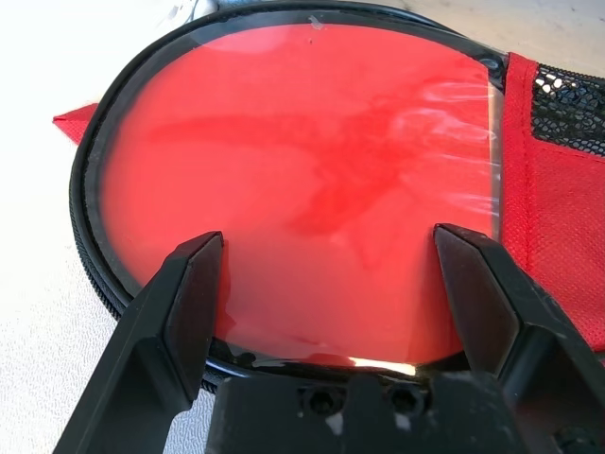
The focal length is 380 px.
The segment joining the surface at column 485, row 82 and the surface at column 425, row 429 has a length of 15 cm.
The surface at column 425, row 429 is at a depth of 5 cm.
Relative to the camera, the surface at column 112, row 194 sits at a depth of 13 cm.
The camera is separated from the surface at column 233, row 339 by 11 cm.
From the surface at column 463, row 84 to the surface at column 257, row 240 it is 11 cm.
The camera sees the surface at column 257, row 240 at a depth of 13 cm.
